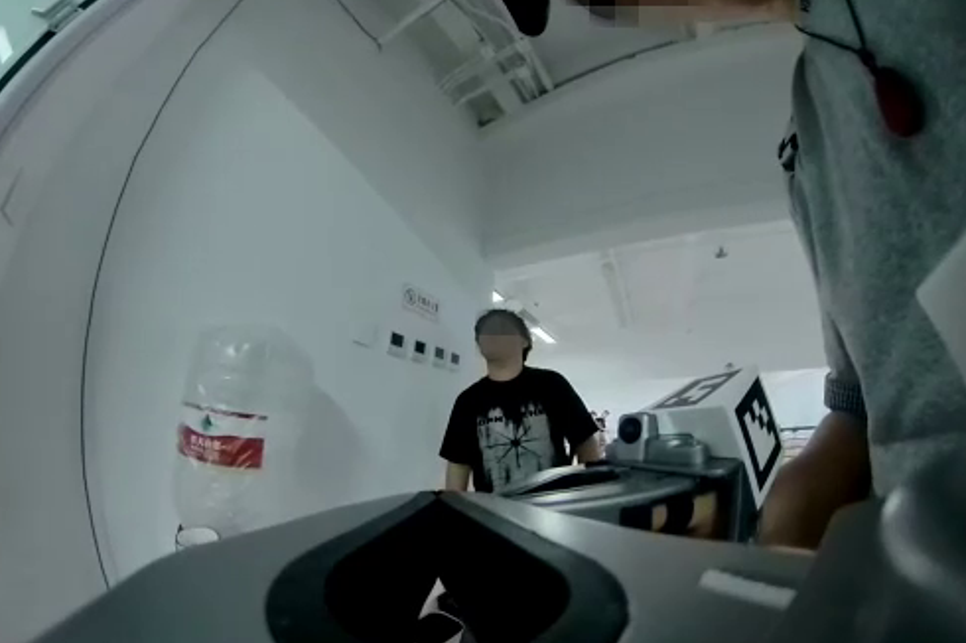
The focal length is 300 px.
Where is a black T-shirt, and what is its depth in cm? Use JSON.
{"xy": [515, 428], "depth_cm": 90.7}
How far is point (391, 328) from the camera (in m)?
1.142
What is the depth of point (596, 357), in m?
5.213
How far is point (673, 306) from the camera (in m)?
3.704
